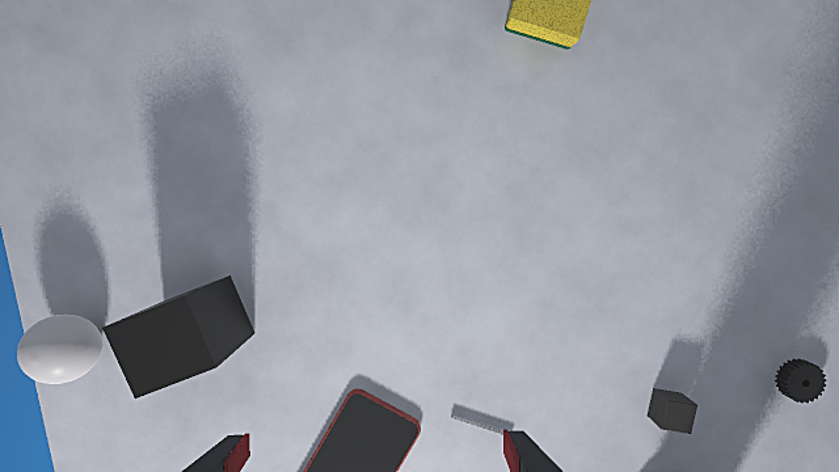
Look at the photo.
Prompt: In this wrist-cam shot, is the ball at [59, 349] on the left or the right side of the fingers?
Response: left

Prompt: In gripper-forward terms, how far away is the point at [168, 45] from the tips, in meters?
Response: about 0.29 m

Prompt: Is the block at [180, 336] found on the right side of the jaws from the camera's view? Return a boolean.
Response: false

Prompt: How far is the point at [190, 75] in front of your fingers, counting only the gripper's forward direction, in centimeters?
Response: about 29 cm

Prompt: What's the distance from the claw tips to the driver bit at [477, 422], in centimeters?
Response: about 32 cm

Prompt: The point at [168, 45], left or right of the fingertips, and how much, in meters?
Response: left 0.20 m

